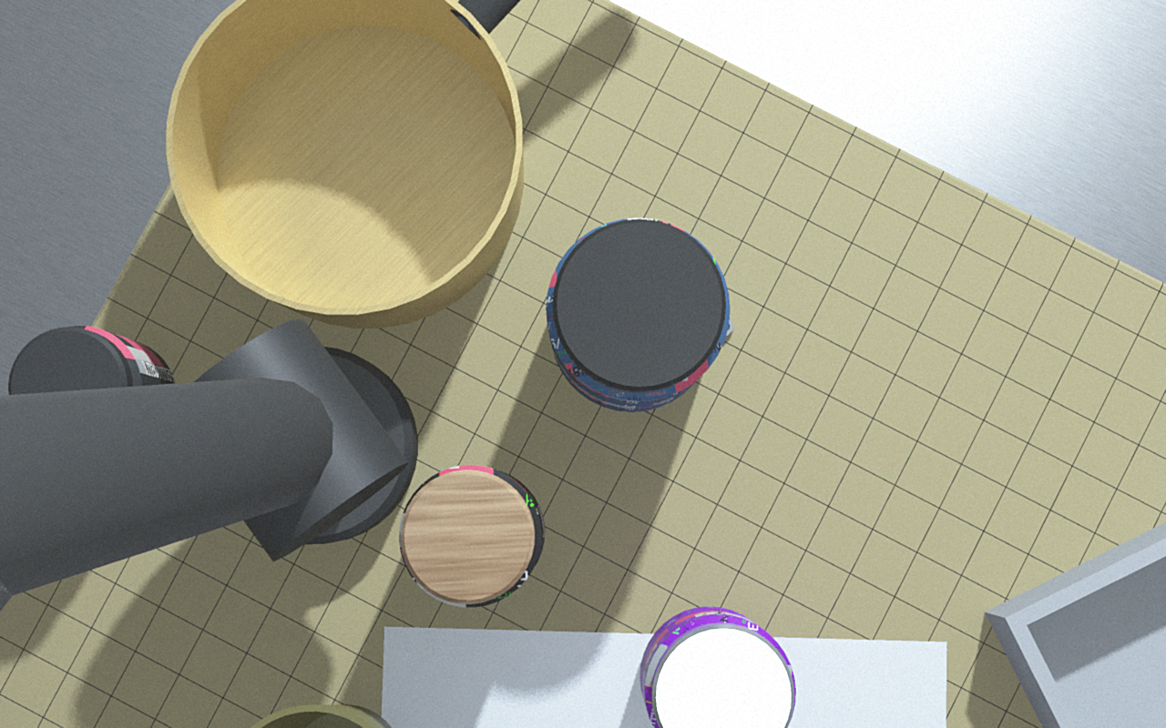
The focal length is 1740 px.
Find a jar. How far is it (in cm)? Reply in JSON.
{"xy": [637, 314], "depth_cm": 78.6}
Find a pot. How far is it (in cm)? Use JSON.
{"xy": [350, 153], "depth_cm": 92.1}
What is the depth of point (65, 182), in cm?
178.5
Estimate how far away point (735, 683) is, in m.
0.806
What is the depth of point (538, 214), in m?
0.922
